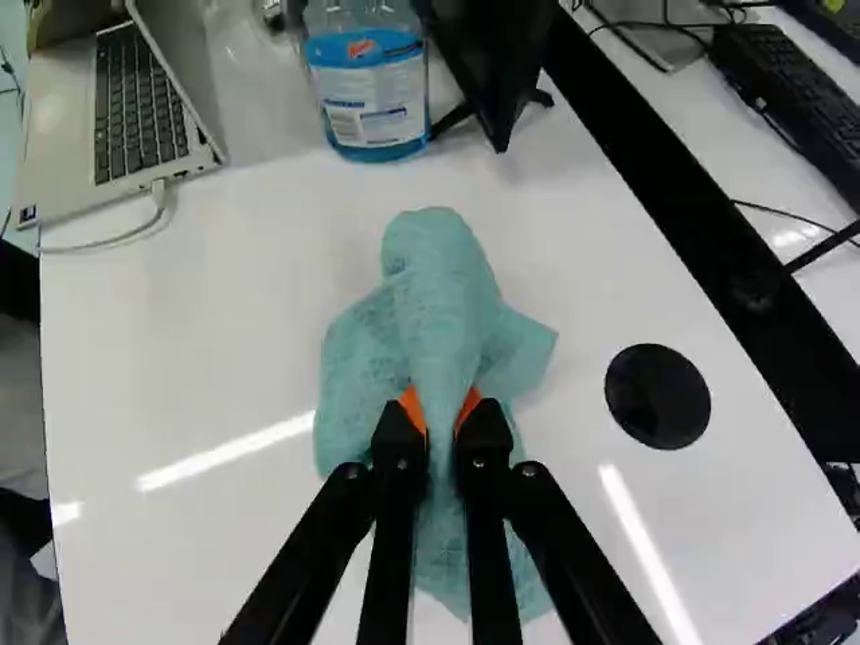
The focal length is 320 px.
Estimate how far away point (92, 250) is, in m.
0.307
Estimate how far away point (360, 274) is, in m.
0.306
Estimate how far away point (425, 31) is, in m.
0.259
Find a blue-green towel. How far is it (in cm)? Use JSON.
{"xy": [437, 328], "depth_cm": 15.9}
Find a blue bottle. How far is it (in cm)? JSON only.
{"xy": [366, 57], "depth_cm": 25.1}
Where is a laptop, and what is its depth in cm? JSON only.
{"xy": [121, 108], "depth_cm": 34.7}
